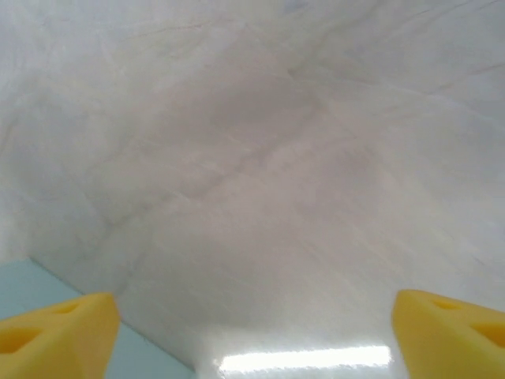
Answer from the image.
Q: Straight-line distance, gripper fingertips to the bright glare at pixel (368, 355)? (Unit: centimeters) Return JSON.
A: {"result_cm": 10.8}
